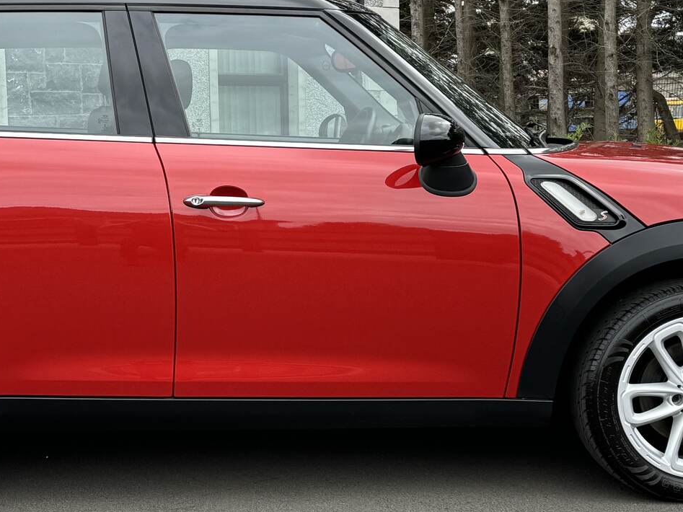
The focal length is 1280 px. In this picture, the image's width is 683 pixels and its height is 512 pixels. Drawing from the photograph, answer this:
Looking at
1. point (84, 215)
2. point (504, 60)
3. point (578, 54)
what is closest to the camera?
point (84, 215)

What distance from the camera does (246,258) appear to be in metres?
4.12

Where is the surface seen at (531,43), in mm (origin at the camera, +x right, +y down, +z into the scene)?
(5821, -6562, 40191)

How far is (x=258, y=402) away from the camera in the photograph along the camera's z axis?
4.22m

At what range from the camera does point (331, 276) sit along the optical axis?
416 cm

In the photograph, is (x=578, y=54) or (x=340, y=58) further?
(x=578, y=54)

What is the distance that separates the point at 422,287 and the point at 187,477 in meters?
1.21

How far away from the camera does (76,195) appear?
13.4ft

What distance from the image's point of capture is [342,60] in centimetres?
437

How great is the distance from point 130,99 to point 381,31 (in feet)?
3.08

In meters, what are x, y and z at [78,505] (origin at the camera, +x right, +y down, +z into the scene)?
(-0.91, 0.86, 4.35)

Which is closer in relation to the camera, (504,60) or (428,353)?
(428,353)

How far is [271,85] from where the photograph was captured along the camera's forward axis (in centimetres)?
428

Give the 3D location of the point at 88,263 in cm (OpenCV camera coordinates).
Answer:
(-81, 2, 407)

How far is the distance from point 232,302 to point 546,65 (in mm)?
38791

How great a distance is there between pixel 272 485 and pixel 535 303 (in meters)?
1.16

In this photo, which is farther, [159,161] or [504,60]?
[504,60]

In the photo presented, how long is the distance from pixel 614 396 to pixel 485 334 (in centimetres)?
46

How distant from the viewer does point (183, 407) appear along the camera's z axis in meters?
4.19

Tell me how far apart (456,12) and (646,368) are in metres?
32.6

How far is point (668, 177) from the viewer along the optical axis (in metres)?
4.35

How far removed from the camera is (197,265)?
4.10m

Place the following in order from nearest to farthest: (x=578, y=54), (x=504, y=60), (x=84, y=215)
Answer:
(x=84, y=215) < (x=504, y=60) < (x=578, y=54)
